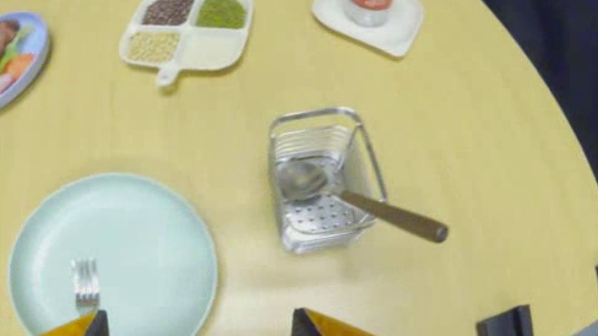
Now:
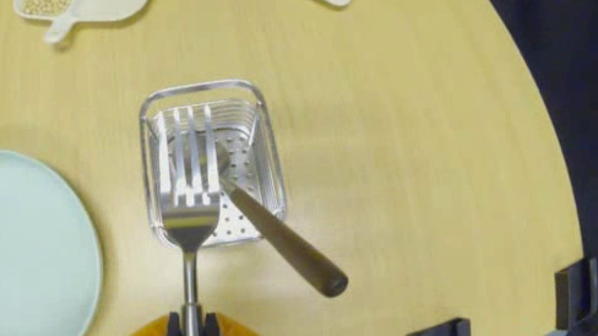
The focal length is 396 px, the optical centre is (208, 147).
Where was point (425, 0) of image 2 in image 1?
[466, 48]
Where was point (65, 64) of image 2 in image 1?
[172, 105]
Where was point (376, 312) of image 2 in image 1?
[449, 305]
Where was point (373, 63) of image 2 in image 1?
[429, 103]
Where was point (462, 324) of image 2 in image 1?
[523, 310]
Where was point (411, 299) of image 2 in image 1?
[477, 294]
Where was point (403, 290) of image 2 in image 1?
[470, 286]
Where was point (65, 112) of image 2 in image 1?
[176, 145]
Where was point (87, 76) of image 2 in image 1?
[194, 116]
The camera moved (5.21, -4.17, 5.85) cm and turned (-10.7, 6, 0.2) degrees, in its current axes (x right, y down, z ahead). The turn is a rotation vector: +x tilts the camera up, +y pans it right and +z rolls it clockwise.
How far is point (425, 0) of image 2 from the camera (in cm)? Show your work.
Same point in image 1: (466, 48)
Lens distortion: too large to triangulate
Depth ≈ 35.6 cm
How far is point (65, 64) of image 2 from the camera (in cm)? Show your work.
Same point in image 1: (172, 105)
Lens distortion: too large to triangulate
Depth ≈ 35.1 cm
